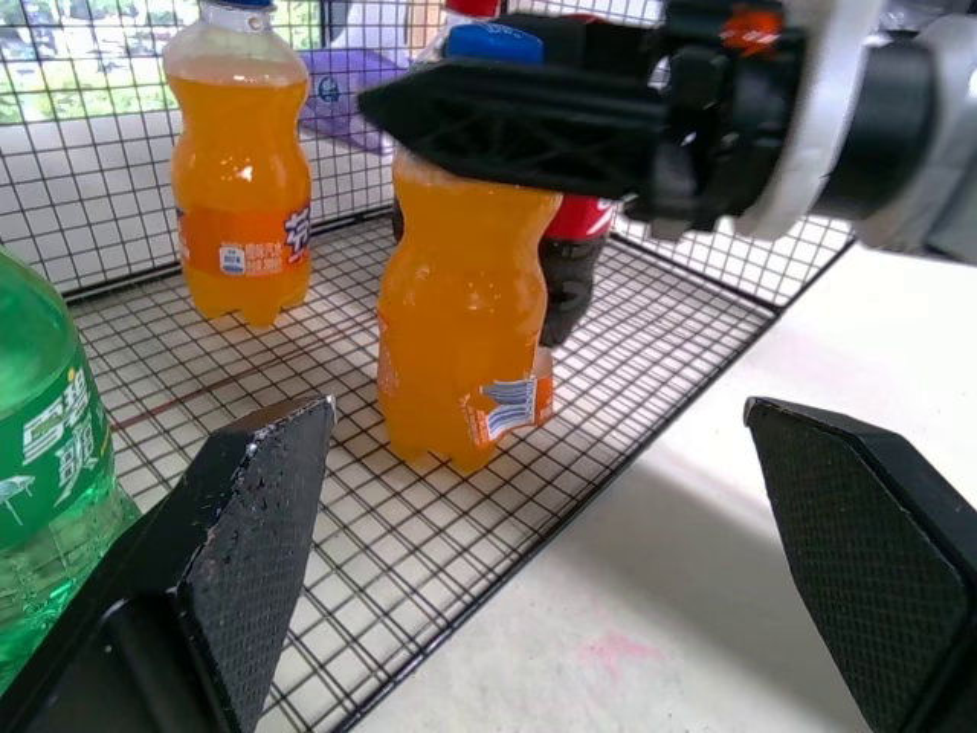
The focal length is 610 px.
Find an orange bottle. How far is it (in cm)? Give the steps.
Pixel: (463, 289)
Endpoints: (378, 309), (542, 317)
Apparent size = √((542 - 378)² + (317 - 309)²) = 164 px
Real size ≈ 5.8 cm
Distance = focal length × real size / apparent size = 610 × 5.8 / 164 = 21.6 cm
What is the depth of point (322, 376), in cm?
29.0
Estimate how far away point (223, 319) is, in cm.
31.4
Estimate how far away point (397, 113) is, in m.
0.14
